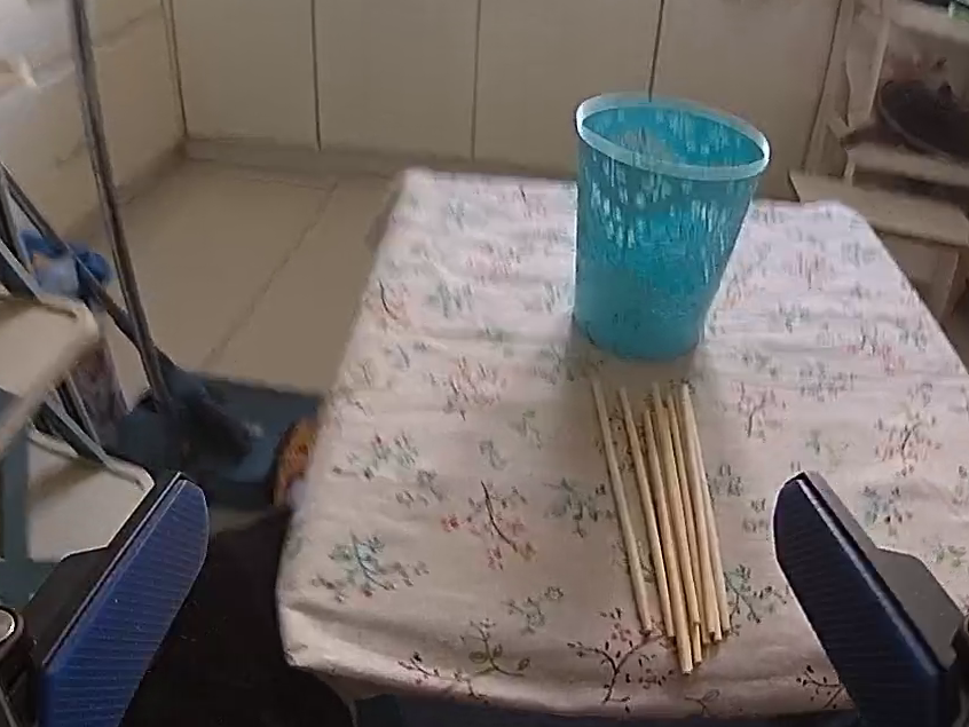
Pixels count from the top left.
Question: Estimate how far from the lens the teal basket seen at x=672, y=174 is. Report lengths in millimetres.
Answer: 415 millimetres

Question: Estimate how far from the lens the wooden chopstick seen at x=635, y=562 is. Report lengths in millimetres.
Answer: 355 millimetres

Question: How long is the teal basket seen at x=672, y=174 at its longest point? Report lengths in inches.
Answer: 7.7 inches

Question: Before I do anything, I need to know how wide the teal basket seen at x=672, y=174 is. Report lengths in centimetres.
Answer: 11.2 centimetres

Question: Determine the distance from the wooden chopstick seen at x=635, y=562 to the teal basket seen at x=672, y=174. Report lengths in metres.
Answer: 0.228 metres

